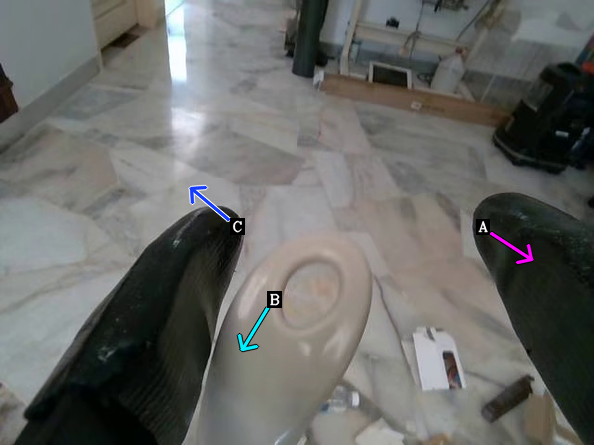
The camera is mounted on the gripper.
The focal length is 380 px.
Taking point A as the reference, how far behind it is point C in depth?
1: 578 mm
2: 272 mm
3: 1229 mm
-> 3
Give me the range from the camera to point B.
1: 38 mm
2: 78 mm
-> 2
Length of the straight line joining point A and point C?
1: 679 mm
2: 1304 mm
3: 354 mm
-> 2
